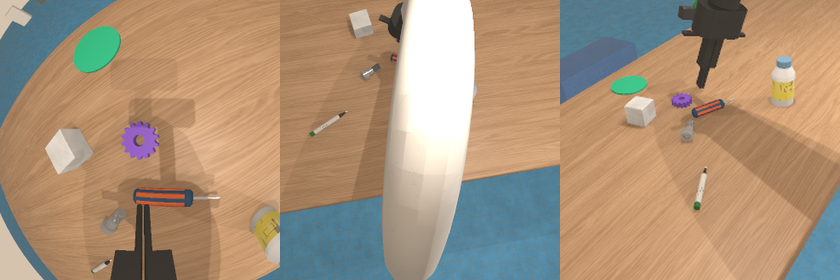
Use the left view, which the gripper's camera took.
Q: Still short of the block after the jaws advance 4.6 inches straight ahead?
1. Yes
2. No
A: 2
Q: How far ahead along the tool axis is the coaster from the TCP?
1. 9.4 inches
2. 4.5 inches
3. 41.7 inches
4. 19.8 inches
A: 2
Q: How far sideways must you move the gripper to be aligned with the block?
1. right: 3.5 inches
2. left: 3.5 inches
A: 2
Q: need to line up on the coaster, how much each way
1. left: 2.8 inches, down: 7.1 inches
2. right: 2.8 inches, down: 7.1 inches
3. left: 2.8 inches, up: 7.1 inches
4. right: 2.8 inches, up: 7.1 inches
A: 3
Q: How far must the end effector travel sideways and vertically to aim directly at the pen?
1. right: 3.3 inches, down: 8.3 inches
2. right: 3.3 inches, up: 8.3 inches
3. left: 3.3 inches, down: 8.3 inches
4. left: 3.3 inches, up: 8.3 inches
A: 3
